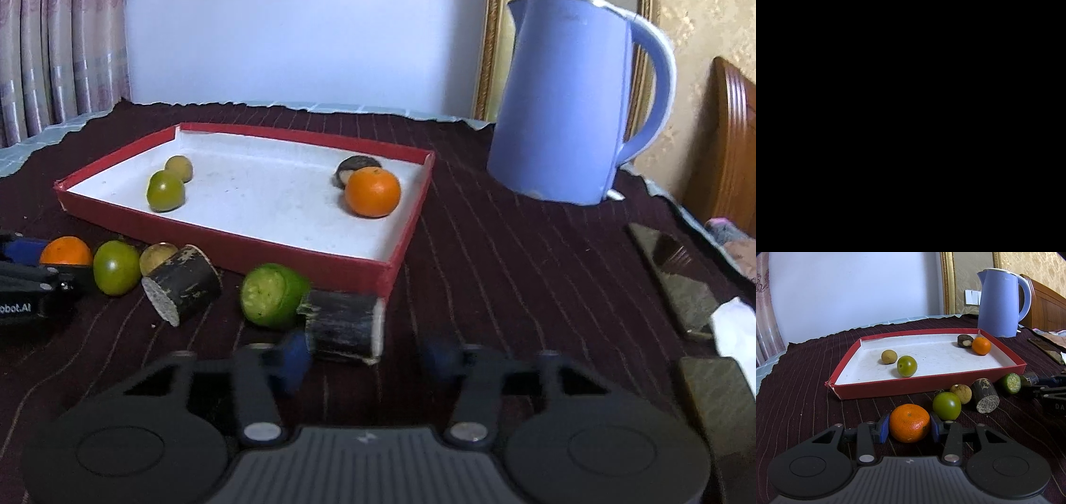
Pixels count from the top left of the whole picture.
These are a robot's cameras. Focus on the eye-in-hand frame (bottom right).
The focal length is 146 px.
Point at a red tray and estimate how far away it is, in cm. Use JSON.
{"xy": [930, 382], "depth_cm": 19.3}
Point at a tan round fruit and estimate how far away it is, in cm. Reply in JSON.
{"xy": [960, 393], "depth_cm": 17.0}
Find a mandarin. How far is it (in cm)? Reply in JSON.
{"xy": [909, 422], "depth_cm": 12.5}
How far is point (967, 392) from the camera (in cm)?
17.0
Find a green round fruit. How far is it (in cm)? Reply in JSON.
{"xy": [946, 406], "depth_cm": 15.1}
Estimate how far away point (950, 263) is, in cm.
57.2
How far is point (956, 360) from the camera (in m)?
0.271
